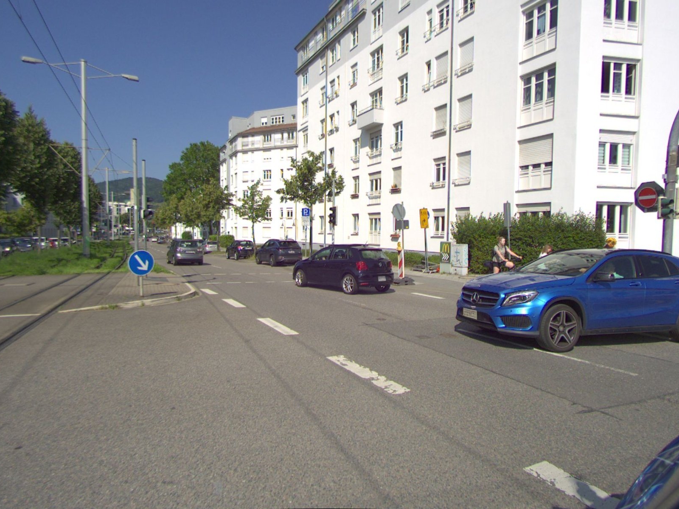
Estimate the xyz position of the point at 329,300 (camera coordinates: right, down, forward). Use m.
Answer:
(-0.28, 1.16, 11.10)

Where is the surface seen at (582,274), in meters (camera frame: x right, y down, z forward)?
(3.62, 0.28, 6.36)

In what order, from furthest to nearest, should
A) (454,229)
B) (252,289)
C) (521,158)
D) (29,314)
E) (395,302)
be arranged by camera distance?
1. (454,229)
2. (521,158)
3. (252,289)
4. (395,302)
5. (29,314)

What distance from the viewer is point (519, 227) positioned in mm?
17573

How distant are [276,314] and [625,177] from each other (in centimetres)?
1641

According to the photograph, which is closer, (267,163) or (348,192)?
(348,192)

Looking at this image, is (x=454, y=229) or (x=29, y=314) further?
(x=454, y=229)

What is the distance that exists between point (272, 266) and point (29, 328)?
1881 centimetres

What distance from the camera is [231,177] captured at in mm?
70286

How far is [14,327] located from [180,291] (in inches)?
185

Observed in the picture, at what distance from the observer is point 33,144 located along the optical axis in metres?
30.8

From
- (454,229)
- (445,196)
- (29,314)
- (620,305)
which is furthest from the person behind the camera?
(445,196)

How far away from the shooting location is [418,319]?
8.60 metres

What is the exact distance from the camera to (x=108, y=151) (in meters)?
27.3

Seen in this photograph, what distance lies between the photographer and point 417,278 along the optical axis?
58.5ft

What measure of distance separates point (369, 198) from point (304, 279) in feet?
57.9

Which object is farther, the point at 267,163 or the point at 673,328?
the point at 267,163

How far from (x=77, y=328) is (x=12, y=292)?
643 cm

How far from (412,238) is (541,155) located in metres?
9.52

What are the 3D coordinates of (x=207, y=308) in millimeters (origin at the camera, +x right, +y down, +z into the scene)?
(-2870, 1116, 9073)

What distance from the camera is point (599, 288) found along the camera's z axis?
21.2 feet

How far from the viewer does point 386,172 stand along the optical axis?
1133 inches

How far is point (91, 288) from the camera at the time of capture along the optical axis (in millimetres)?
12045
